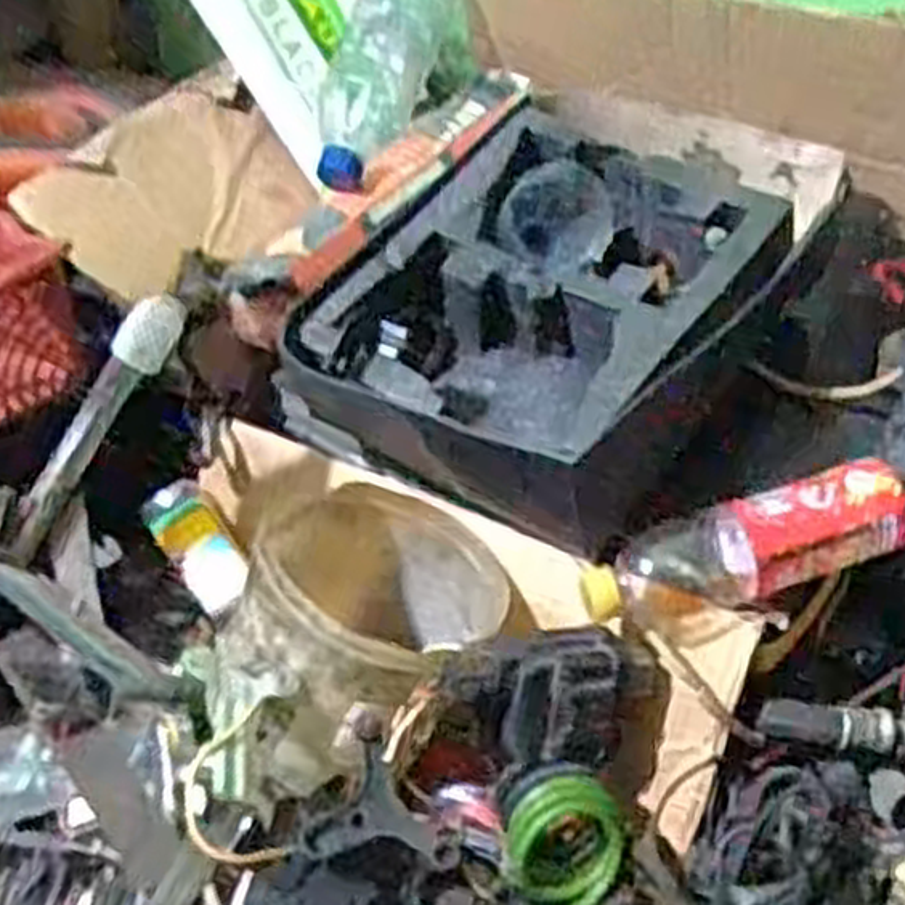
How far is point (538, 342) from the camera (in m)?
0.740
